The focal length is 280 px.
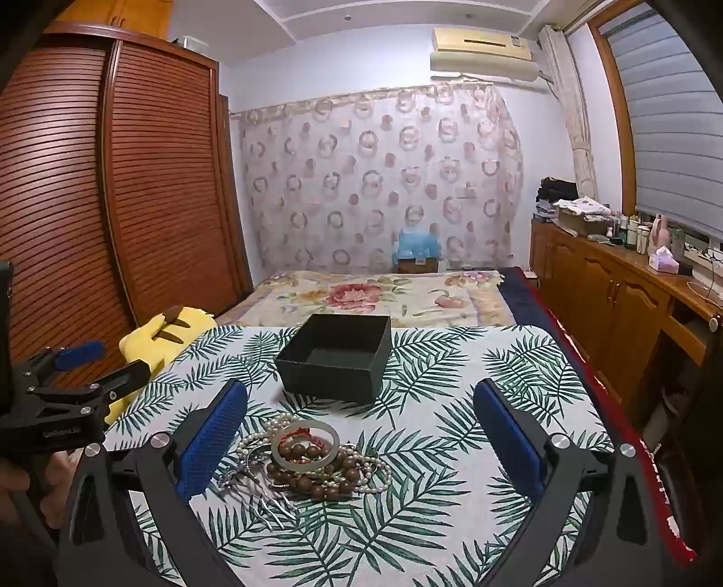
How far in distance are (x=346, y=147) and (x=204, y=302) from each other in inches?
62.12

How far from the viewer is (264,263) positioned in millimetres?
2466

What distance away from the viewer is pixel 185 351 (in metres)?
0.475

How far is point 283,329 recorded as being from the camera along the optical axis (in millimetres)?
518

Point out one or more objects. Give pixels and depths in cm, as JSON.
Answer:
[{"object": "leaf-print worktop", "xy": [474, 451], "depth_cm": 24.2}, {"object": "black box", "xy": [336, 356], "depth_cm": 42.9}]

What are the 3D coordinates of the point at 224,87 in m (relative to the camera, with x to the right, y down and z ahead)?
(-1.284, -2.059, 1.796)

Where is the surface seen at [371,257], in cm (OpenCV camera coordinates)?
(9.0, -39.2, 229.0)

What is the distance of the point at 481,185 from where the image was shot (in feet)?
6.174

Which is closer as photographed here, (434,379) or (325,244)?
(434,379)

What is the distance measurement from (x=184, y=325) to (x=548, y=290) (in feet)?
7.217

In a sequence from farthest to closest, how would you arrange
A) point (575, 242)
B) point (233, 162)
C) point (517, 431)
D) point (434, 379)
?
1. point (233, 162)
2. point (575, 242)
3. point (434, 379)
4. point (517, 431)

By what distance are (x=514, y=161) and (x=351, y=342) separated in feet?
7.056

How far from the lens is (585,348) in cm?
121.6

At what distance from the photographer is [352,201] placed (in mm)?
2130

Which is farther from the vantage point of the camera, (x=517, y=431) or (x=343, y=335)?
(x=343, y=335)

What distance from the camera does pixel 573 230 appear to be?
133.8 centimetres

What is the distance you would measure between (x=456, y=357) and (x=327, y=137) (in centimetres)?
212.8

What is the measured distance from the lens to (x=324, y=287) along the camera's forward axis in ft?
4.910
